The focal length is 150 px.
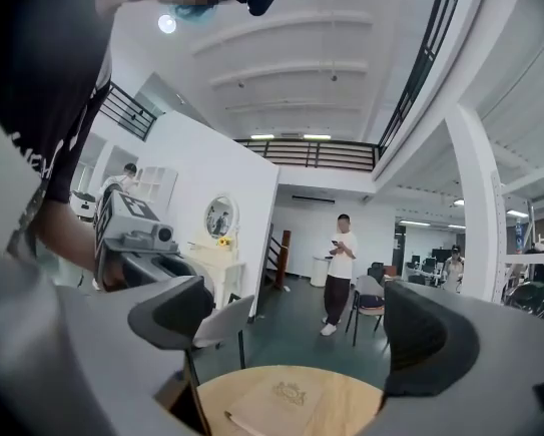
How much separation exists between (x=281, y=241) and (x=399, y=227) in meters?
4.262

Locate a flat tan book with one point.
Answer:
(273, 409)

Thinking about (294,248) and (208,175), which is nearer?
(208,175)

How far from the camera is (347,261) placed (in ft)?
6.150

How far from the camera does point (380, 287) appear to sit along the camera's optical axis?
1648 millimetres

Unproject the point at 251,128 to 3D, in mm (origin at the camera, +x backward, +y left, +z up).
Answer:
(-7081, 1087, 4519)

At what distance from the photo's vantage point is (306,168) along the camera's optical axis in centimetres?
347.4

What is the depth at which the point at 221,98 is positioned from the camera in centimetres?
535.9

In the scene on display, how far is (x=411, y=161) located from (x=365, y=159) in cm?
173.3

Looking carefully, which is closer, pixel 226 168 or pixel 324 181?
pixel 226 168

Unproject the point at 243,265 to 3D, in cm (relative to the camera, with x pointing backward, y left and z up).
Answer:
(-188.9, 35.7, -59.3)

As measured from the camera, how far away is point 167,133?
9.857ft

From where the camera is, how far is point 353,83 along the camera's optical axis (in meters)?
3.379

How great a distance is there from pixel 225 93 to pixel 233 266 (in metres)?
6.682

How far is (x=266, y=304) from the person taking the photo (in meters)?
2.403

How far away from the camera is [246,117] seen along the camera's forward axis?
6338mm

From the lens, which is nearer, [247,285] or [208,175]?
[247,285]

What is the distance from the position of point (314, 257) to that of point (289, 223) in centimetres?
127.2
